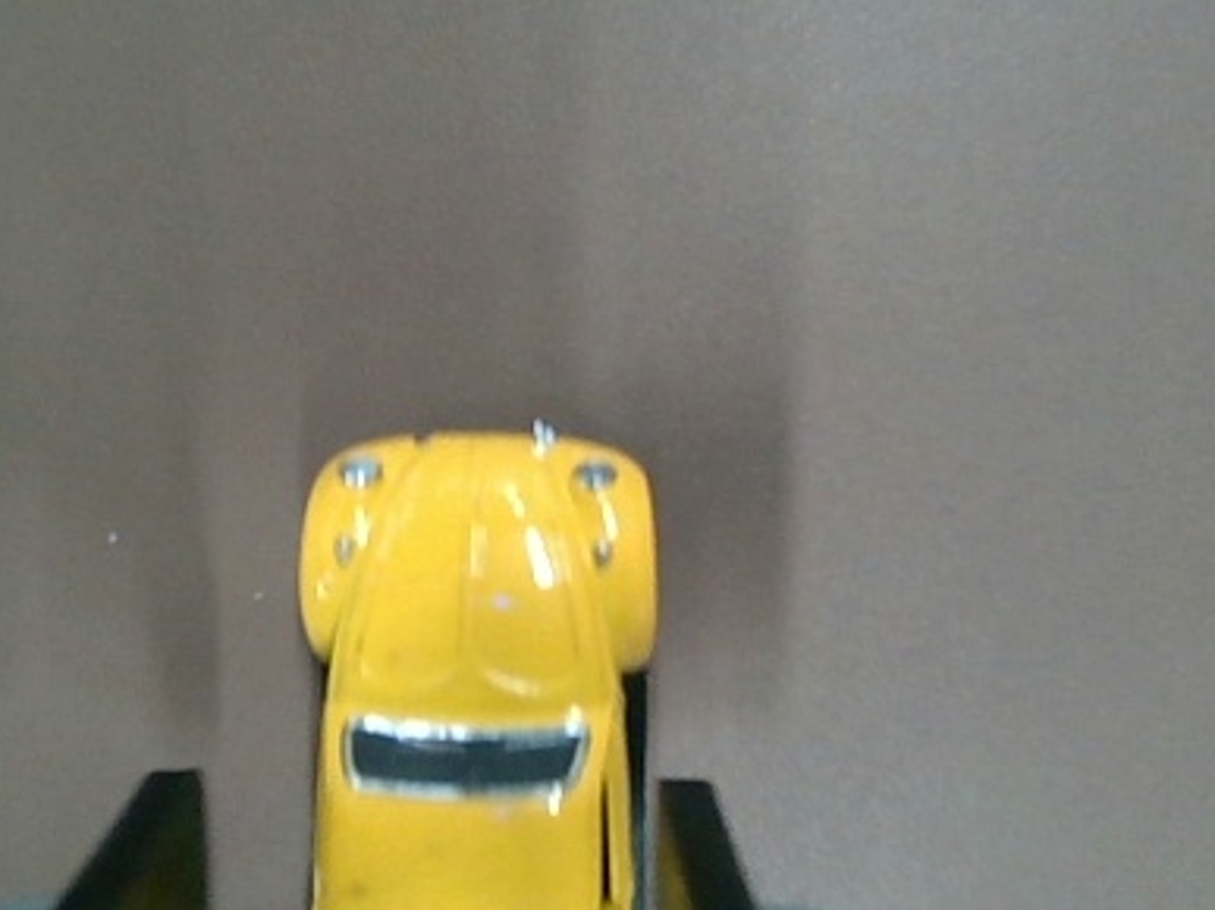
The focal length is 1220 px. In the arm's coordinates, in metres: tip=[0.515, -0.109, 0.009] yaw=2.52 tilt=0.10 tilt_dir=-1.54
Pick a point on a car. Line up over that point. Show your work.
Car: at (478, 798)
Spot straight below the gripper: (436, 835)
Offset right in the image ≈ 0.009 m
Offset up in the image ≈ 0.017 m
Image right, in the arm's axes = (cos(yaw), sin(yaw)) = (cos(2.52), sin(2.52)) = (-0.813, 0.582)
Image up, in the arm's axes = (-sin(yaw), cos(yaw)) = (-0.582, -0.813)
Move = offset right * image right + offset up * image up = 0.009 * (-0.813, 0.582) + 0.017 * (-0.582, -0.813) = (-0.017, -0.009) m
Target = tip + move = (0.515, -0.109) + (-0.017, -0.009) = (0.498, -0.118) m
Length of the move = sqrt((-0.017)^2 + (-0.009)^2) = 0.019 m
Lined up already (within 0.02 m)? 0.019 < 0.02, so yes
